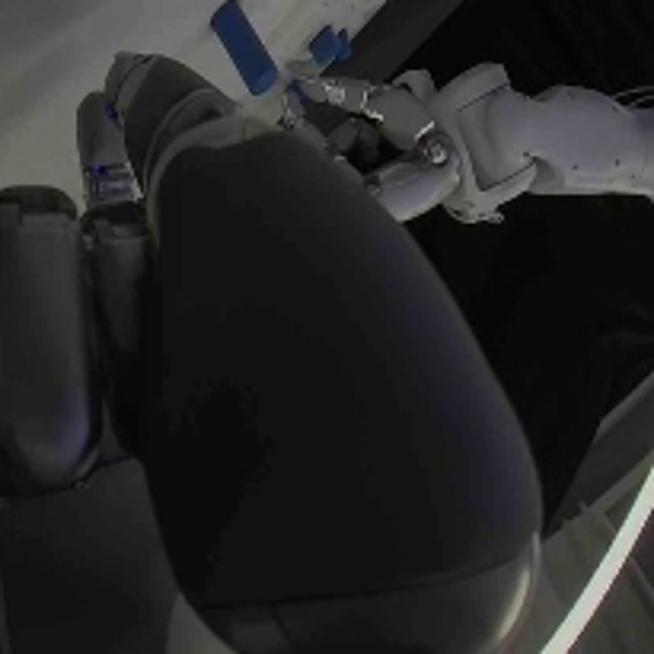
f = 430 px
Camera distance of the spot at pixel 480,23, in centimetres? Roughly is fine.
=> 125 cm
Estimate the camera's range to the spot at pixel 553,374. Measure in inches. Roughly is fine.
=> 48 in
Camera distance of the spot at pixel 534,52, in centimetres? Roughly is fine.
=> 131 cm
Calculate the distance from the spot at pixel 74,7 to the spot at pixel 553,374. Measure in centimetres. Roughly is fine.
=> 135 cm
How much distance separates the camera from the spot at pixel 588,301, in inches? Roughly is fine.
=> 47 in
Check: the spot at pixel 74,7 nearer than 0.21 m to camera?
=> Yes
